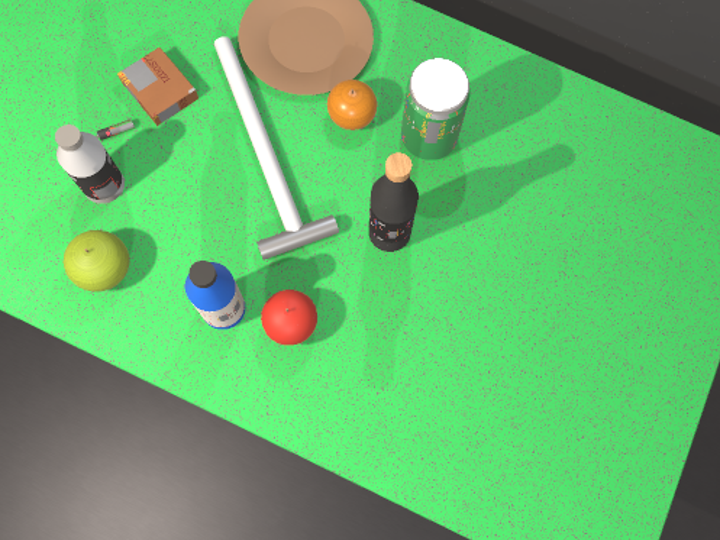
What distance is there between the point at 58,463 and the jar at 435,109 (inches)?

About 46.1 in.

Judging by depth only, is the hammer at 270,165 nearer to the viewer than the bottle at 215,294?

No.

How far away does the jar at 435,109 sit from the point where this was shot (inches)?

About 40.9 in.

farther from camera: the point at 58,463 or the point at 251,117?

The point at 58,463.

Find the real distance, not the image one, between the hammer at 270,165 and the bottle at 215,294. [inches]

About 9.7 in.

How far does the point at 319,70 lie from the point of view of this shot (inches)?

About 48.0 in.

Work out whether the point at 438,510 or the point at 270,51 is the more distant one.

The point at 270,51.

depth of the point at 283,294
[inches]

About 41.8 in.

